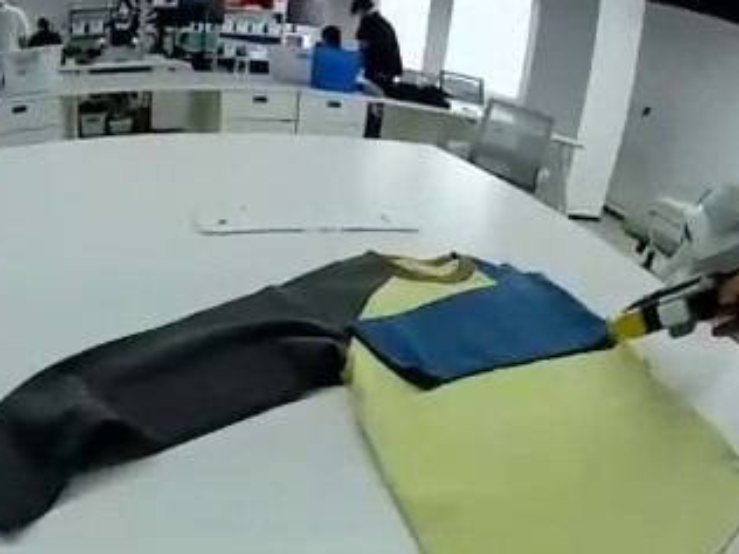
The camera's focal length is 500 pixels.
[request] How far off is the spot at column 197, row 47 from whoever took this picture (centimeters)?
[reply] approx. 504.7 centimeters
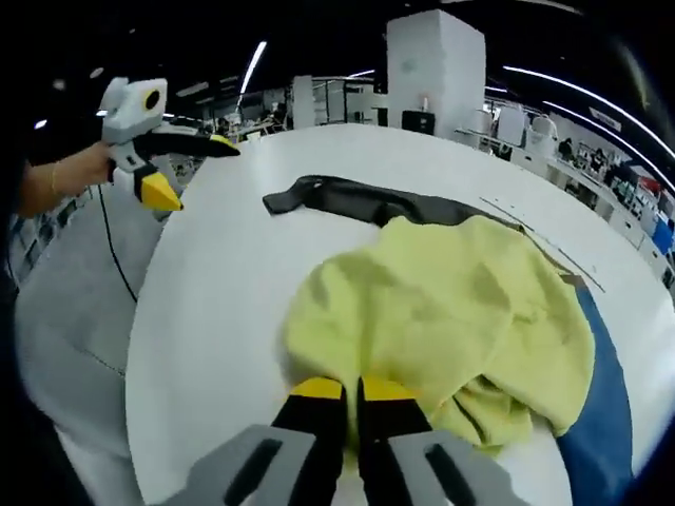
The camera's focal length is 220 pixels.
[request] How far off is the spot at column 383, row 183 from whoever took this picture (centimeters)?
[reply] approx. 38.1 centimeters
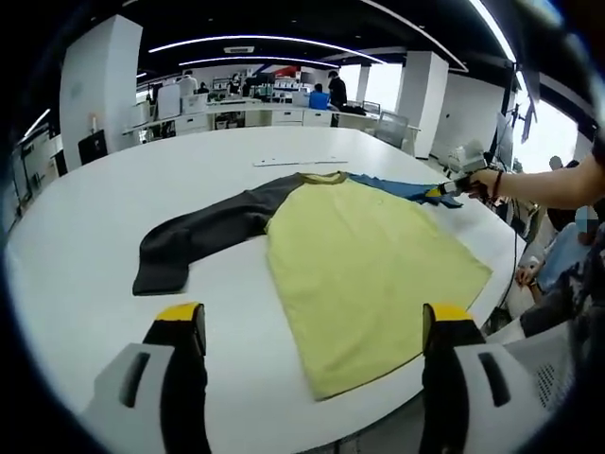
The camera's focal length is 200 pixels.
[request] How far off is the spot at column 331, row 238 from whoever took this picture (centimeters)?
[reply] approx. 30.6 centimeters
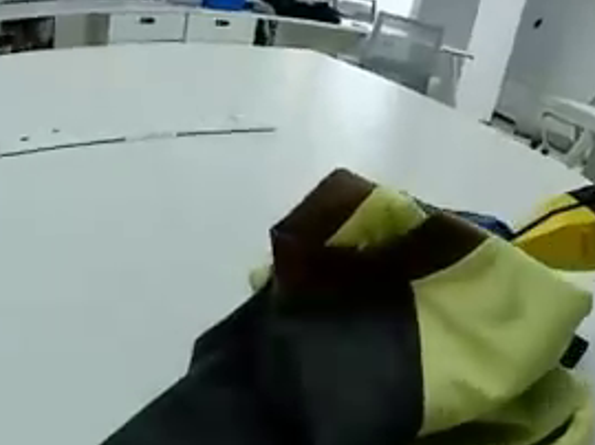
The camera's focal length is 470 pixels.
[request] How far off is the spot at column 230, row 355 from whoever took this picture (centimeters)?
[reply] approx. 15.8 centimeters
